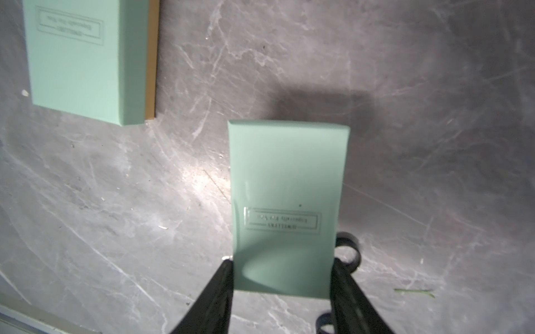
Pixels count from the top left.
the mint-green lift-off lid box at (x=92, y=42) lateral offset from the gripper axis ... Left: 0.088 m
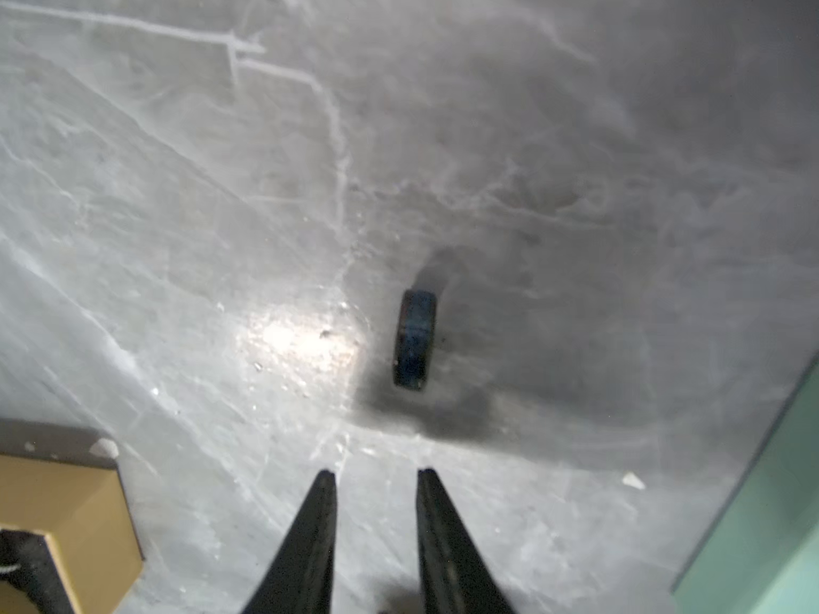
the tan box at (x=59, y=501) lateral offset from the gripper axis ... Left: 0.106 m
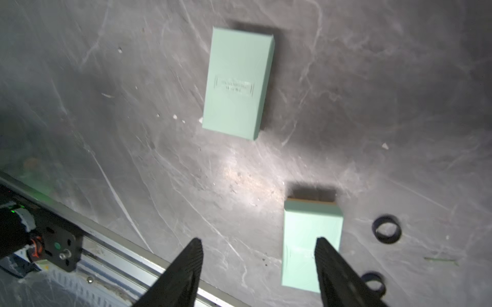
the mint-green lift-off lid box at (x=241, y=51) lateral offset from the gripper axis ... Left: 0.011 m
